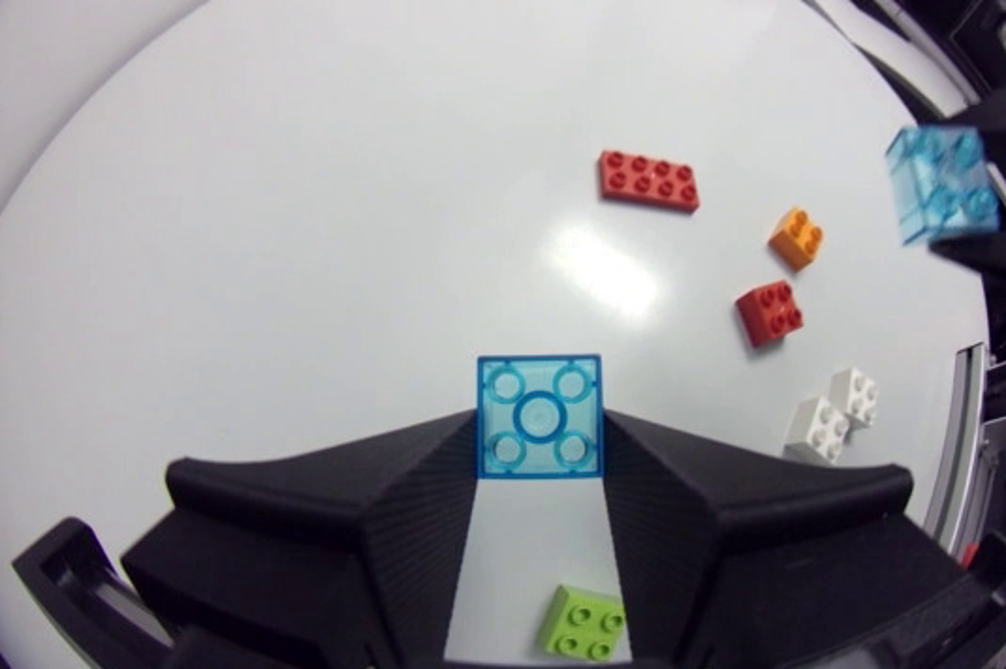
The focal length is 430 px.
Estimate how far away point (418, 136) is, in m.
0.242
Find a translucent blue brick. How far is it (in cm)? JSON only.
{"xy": [538, 391], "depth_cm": 10.2}
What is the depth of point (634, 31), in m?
0.326
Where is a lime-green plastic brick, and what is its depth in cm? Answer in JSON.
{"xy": [583, 621], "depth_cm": 14.9}
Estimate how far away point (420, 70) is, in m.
0.263
